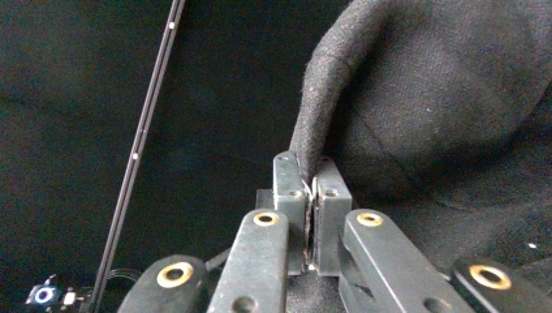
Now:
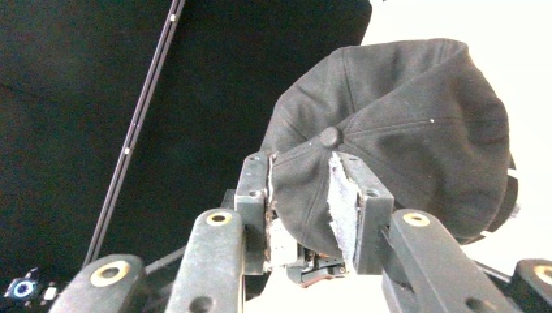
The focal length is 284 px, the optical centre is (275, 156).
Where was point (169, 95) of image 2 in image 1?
[172, 101]
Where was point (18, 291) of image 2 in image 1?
[39, 297]
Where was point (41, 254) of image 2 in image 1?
[54, 261]
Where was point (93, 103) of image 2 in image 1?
[99, 113]
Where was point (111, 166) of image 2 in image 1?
[120, 173]
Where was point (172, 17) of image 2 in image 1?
[171, 25]
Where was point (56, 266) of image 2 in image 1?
[70, 272]
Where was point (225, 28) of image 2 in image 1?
[223, 33]
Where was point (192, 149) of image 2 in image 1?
[196, 152]
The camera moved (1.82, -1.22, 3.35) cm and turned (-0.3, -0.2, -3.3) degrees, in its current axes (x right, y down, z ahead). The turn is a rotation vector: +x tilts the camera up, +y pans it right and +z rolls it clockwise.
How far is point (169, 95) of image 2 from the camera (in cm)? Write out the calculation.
In image 1: (172, 101)
Lens distortion: small
Without the rotation = (172, 101) rotated by (0.3, 0.2, 3.3) degrees = (176, 94)
Disparity in x = 176 - 169 = 7 px, too small to triangulate
Estimated depth ≈ 112.5 cm
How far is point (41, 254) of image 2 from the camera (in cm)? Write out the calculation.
In image 1: (54, 261)
Lens distortion: small
Without the rotation = (54, 261) rotated by (0.3, 0.2, 3.3) degrees = (50, 246)
Disparity in x = 50 - 41 = 9 px, too small to triangulate
Estimated depth ≈ 110.4 cm
